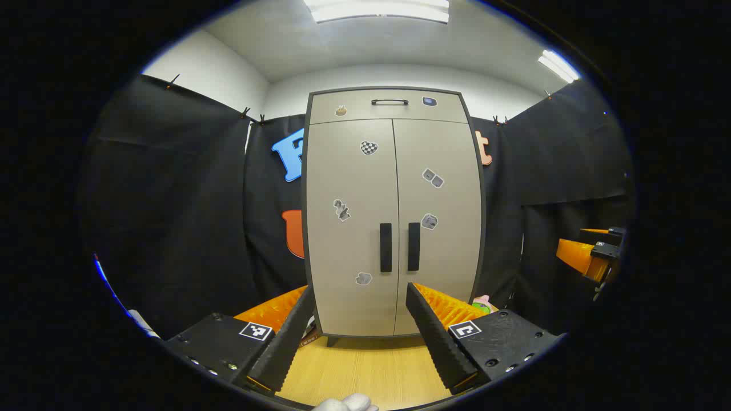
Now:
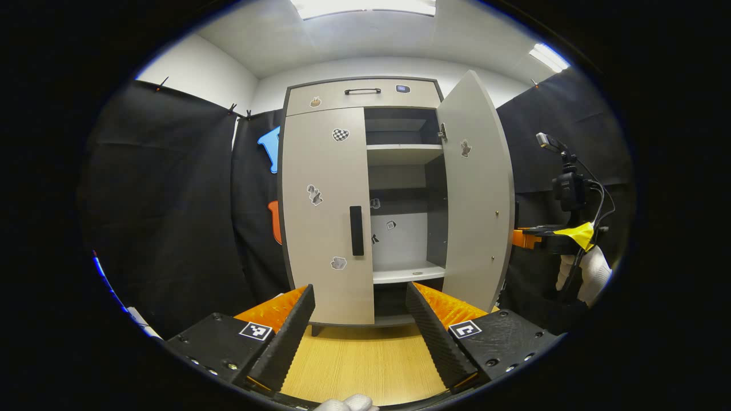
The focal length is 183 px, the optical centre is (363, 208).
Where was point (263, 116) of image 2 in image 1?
[277, 122]
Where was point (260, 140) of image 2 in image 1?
[274, 147]
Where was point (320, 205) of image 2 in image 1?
[347, 221]
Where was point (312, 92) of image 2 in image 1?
[337, 100]
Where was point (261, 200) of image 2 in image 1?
[274, 208]
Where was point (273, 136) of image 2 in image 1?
[288, 143]
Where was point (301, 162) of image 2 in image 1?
[327, 174]
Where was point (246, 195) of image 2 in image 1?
[259, 203]
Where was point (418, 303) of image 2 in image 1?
on the gripper
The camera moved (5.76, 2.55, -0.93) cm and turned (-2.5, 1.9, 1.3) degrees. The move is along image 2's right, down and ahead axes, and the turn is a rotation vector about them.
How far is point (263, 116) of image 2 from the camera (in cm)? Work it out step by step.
In image 1: (277, 122)
Lens distortion: too large to triangulate
Depth by eye ≈ 92.1 cm
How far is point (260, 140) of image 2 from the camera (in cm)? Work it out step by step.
In image 1: (274, 147)
Lens distortion: too large to triangulate
Depth by eye ≈ 92.1 cm
